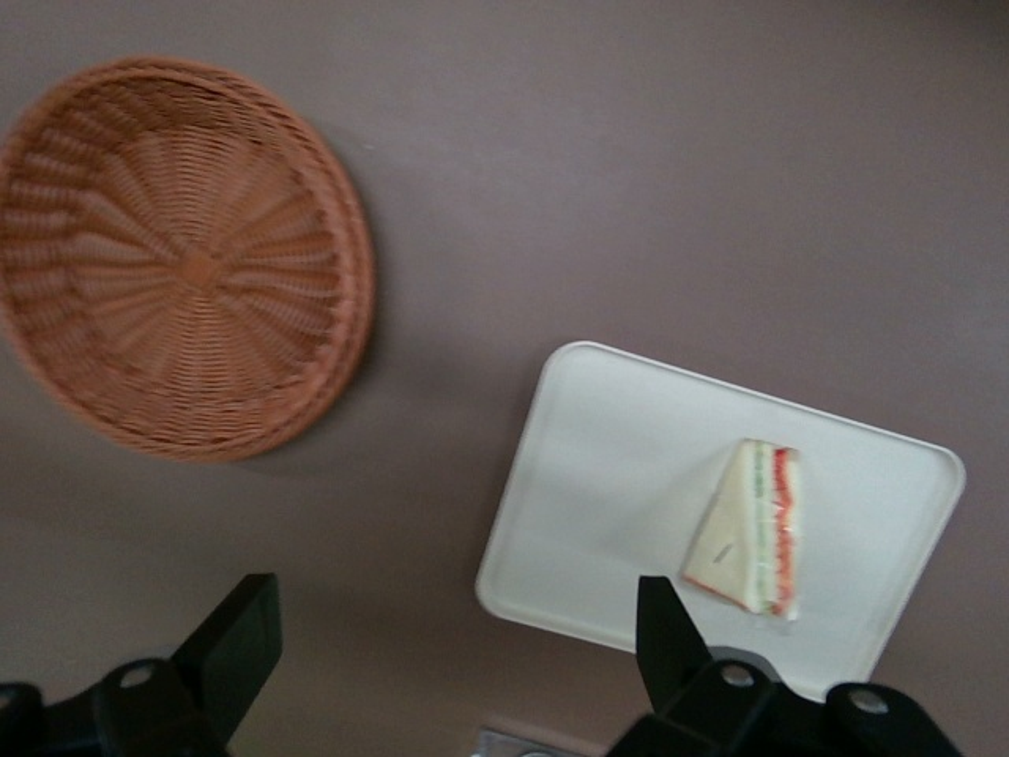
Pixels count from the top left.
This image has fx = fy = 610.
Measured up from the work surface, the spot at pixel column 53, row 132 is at 3.8 cm.
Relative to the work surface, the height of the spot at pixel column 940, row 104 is 0.0 cm.
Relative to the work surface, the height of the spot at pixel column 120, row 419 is 3.9 cm.
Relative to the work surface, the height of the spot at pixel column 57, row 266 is 1.6 cm.
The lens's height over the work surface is 50.5 cm.
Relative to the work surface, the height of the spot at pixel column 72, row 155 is 2.3 cm.
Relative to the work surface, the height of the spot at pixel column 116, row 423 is 4.2 cm.
